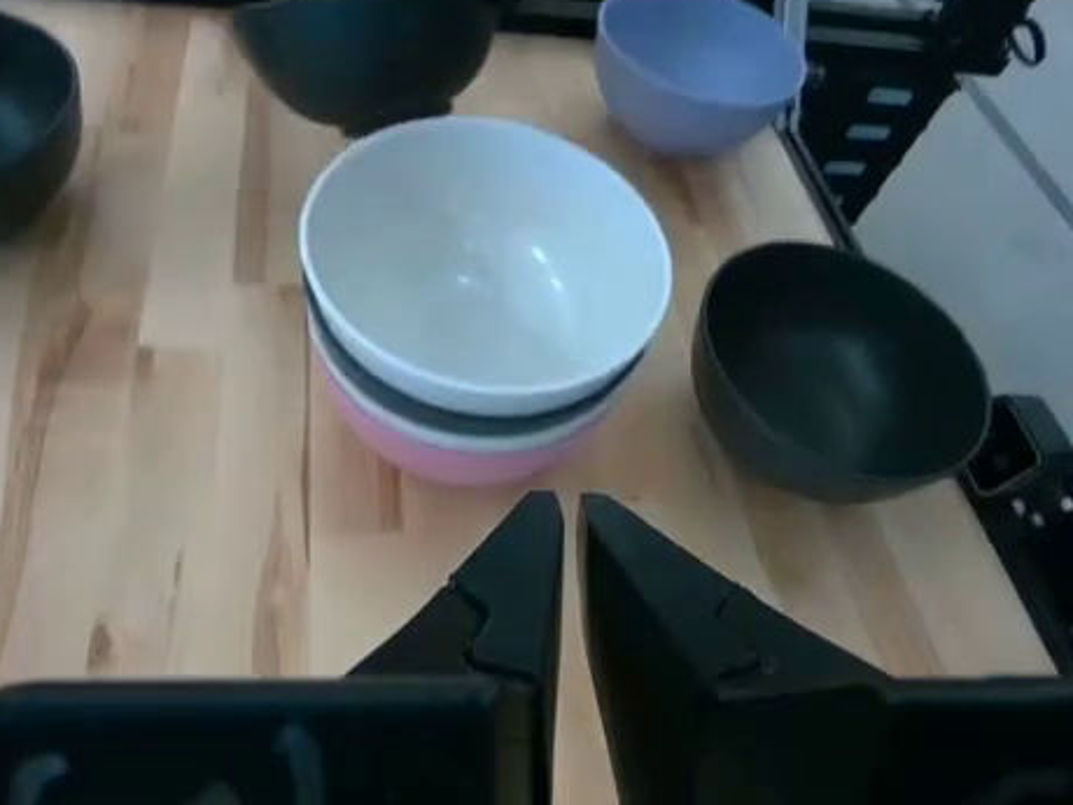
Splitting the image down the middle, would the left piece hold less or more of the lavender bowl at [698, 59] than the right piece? less
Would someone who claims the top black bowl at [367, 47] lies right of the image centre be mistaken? yes
